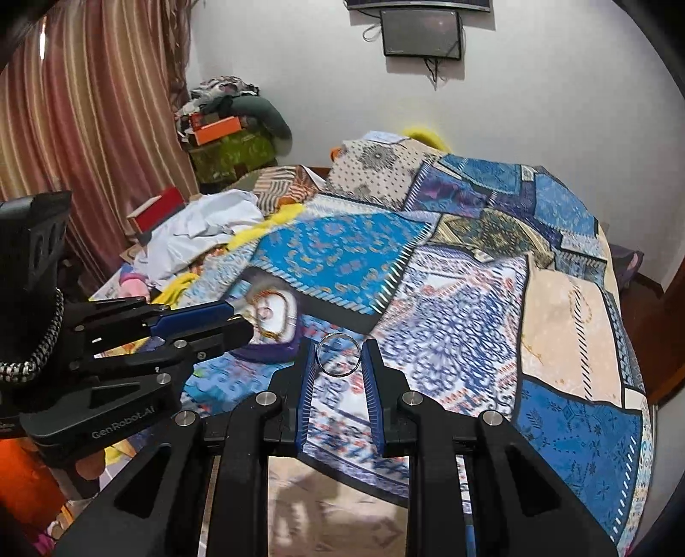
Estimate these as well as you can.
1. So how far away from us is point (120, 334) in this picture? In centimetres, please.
13 centimetres
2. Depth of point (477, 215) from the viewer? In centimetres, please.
45 centimetres
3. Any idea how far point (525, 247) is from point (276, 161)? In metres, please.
1.83 metres
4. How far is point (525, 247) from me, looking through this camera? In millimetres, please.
389 millimetres
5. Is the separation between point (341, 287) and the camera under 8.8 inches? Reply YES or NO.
NO
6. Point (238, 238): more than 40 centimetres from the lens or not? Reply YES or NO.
YES
